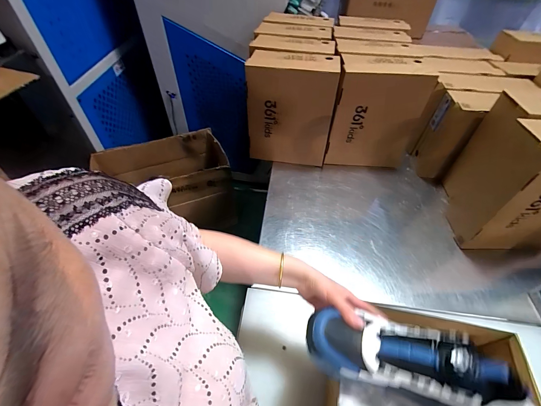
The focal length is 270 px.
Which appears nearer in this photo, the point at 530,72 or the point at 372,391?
the point at 372,391

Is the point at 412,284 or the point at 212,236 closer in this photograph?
the point at 212,236

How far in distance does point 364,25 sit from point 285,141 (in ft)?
1.633

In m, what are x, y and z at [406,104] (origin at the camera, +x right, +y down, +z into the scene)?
(0.377, -0.275, 0.752)

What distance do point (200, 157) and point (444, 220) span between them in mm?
1193

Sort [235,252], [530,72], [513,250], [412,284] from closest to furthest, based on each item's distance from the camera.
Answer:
[235,252], [412,284], [513,250], [530,72]

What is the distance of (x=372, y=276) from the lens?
0.671 metres

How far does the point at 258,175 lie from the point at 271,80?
1.016m

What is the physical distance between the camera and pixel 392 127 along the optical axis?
0.803 metres

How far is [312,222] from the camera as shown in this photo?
2.508 feet

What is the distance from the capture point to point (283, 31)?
877 millimetres

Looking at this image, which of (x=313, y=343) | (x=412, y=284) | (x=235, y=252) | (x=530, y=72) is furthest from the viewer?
(x=530, y=72)

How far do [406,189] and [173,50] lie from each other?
116.5 cm

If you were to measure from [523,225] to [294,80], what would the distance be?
0.662 m

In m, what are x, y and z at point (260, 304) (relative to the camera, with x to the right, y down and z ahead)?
(-0.023, 0.232, 0.616)

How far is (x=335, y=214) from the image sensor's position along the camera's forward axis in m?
0.780

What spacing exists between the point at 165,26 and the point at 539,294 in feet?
5.081

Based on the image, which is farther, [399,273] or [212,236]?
[399,273]

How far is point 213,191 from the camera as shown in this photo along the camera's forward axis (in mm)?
1310

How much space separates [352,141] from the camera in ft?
2.797

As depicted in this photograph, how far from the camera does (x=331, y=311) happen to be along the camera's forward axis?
0.404 meters

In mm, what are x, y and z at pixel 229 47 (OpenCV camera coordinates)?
(-176, -674, 1176)

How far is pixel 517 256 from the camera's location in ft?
2.503
